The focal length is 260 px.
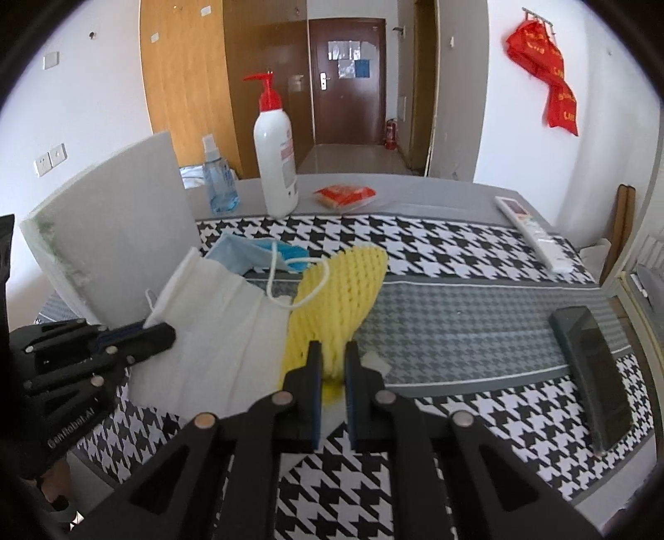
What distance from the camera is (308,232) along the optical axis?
1.023 ft

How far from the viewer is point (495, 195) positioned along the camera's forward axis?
15.82 inches

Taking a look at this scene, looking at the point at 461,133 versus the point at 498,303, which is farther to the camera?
the point at 461,133

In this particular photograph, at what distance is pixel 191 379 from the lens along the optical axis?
0.447 feet

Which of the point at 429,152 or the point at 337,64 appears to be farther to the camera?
the point at 337,64

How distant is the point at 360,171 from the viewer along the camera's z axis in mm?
2469

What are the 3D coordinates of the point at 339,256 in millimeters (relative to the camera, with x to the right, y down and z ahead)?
(5, -18, 172)

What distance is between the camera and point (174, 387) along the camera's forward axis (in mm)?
129

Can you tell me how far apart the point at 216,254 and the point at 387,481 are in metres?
0.233

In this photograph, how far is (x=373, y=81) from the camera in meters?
2.659

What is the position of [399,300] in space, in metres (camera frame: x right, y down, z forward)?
(0.060, 0.016, 0.226)

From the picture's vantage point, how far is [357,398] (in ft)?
0.251

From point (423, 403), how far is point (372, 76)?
383.1cm

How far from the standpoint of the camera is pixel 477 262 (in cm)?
26.0

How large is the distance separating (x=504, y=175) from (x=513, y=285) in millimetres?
1223

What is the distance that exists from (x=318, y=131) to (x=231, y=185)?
3.565m

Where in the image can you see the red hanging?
[551, 80]

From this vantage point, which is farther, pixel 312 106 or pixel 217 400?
pixel 312 106

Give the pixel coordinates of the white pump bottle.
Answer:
(286, 162)
